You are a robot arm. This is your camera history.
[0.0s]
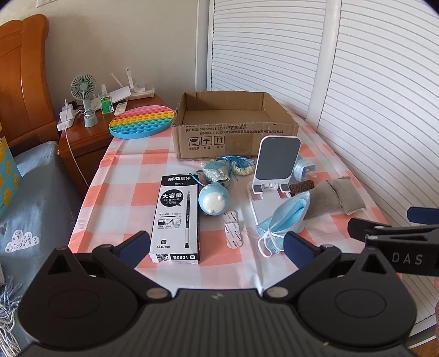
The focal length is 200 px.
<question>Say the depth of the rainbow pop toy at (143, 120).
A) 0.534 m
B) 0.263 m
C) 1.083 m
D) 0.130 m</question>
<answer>A</answer>
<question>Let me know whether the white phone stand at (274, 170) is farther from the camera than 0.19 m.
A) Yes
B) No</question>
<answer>A</answer>
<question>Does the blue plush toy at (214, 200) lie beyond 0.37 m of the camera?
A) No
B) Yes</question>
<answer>A</answer>
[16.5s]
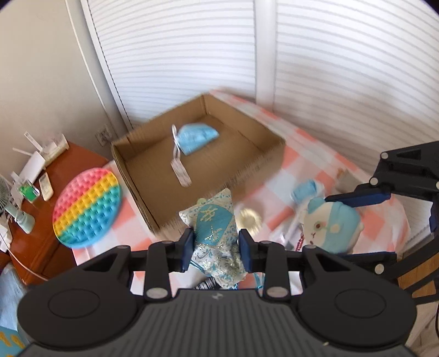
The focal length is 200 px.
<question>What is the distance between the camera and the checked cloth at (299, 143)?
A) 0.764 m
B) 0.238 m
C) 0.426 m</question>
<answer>C</answer>
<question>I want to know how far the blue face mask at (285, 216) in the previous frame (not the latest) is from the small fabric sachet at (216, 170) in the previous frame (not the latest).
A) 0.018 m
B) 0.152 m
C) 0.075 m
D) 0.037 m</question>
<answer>B</answer>
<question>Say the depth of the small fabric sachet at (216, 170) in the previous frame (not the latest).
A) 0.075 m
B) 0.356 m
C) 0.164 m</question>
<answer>B</answer>
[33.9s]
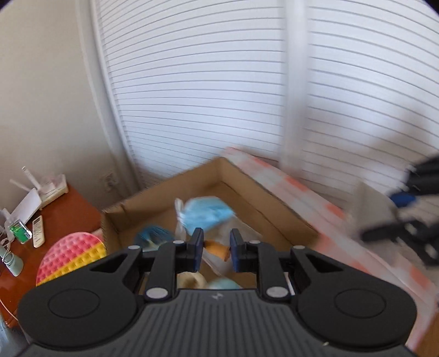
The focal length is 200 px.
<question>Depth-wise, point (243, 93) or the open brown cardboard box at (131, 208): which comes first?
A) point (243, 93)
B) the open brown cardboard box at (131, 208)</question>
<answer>B</answer>
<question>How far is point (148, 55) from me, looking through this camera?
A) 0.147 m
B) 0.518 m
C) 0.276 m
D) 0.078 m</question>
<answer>B</answer>
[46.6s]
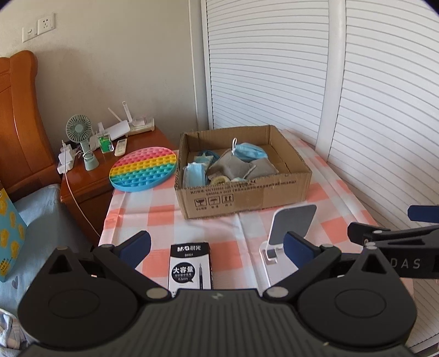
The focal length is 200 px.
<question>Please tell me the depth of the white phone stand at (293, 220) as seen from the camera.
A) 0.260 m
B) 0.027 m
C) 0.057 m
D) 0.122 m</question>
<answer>A</answer>
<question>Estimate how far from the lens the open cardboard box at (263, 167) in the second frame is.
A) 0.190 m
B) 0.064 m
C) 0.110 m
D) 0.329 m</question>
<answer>D</answer>
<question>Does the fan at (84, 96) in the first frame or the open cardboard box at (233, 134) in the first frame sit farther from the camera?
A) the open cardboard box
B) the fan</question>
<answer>B</answer>
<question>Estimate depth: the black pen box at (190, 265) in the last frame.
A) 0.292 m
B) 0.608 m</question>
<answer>A</answer>
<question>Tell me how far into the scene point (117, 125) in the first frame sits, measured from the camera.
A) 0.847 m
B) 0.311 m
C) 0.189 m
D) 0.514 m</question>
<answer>D</answer>
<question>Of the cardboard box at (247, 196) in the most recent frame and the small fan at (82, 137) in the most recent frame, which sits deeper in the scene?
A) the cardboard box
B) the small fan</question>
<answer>B</answer>
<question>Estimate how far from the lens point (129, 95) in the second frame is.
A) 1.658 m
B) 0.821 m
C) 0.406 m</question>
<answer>B</answer>
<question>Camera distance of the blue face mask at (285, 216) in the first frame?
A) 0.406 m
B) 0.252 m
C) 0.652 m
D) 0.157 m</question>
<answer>B</answer>
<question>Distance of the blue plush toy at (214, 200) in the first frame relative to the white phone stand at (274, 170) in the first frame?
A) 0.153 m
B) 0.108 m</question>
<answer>B</answer>
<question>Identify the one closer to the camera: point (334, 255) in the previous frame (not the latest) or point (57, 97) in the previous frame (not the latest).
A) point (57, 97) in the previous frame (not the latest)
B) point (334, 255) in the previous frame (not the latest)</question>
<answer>B</answer>
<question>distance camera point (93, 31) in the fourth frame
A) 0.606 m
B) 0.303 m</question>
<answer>A</answer>
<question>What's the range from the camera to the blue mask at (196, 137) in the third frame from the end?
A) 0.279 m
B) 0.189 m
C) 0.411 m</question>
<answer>C</answer>
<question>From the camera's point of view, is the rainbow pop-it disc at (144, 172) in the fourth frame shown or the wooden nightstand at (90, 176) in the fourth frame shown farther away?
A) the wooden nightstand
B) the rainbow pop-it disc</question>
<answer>A</answer>
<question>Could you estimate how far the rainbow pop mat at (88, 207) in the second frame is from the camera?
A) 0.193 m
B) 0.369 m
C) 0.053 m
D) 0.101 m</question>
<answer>B</answer>
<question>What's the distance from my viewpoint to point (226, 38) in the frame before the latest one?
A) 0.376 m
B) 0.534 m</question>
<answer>A</answer>
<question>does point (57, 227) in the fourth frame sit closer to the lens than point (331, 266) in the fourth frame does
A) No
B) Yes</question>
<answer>A</answer>
